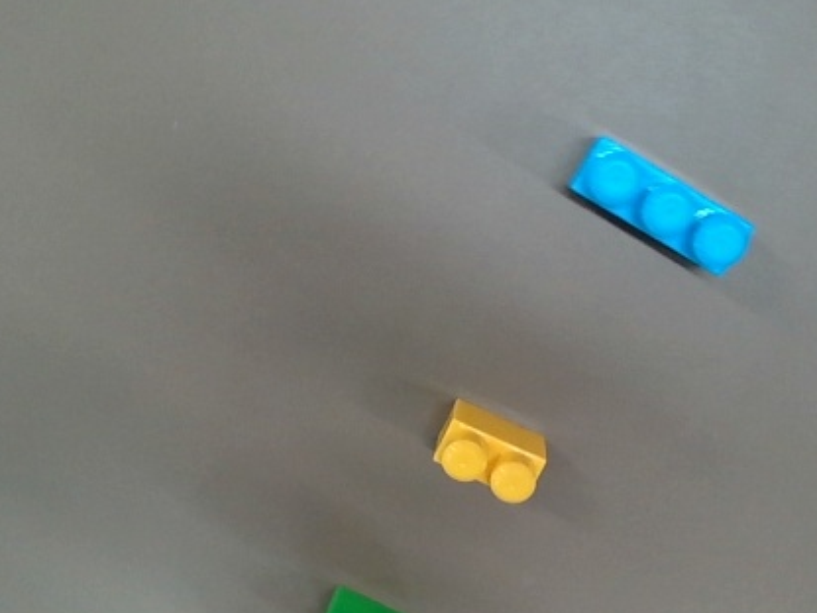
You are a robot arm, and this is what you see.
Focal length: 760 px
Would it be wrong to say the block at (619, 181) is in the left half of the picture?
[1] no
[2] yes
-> 2
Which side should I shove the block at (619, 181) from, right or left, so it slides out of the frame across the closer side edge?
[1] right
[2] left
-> 2
